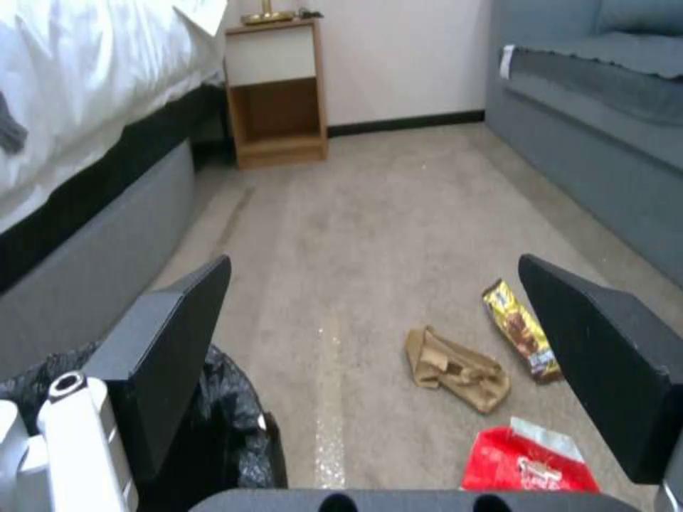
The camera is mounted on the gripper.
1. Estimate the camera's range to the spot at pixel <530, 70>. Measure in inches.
47.6
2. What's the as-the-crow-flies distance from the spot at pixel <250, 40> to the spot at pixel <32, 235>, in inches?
40.4
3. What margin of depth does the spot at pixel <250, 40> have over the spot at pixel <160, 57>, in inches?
17.0
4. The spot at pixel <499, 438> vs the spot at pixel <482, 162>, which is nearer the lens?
spot at pixel <499, 438>
